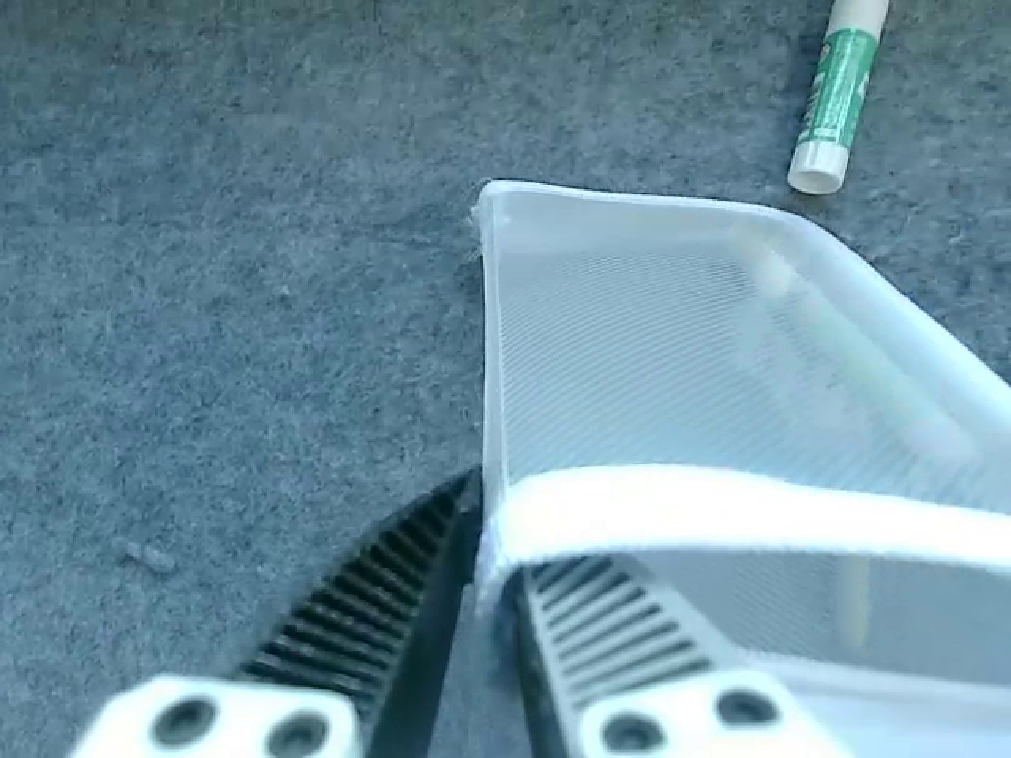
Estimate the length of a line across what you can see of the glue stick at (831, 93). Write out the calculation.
True span ≈ 1.9 cm
Opposite edges: (812, 88), (862, 101)
Apparent span = sqrt((862 - 812)^2 + (101 - 88)^2) = 52 px
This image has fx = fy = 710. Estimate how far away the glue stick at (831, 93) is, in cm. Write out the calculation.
Distance from the camera = focal length * true span / apparent span = 710 * 1.9 / 52 = 25.9 cm
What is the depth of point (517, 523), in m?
0.104
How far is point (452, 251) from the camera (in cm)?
30.1
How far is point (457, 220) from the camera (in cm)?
30.3
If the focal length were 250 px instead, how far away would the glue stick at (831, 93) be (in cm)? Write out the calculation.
Distance from the camera = focal length * true span / apparent span = 250 * 1.9 / 52 = 9.1 cm
